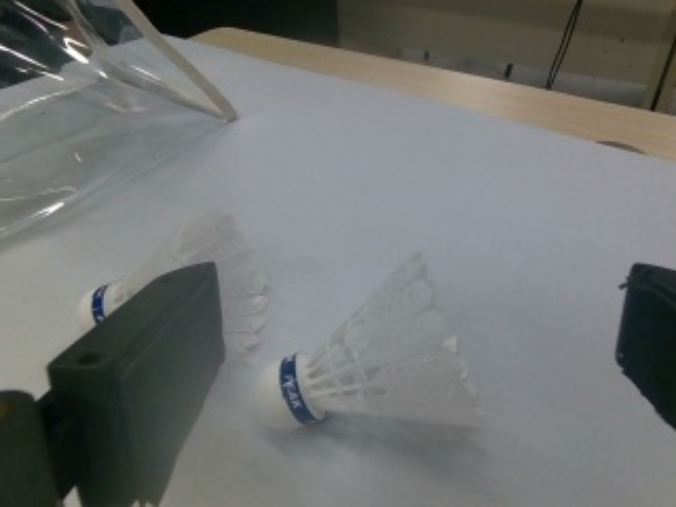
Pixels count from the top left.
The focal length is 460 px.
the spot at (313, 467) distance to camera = 6.5 inches
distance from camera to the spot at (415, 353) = 5.6 inches
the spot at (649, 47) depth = 41.2 inches
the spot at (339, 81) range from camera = 15.9 inches
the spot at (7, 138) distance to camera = 16.0 inches
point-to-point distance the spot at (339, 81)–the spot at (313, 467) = 13.0 inches
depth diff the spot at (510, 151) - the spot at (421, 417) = 5.6 inches
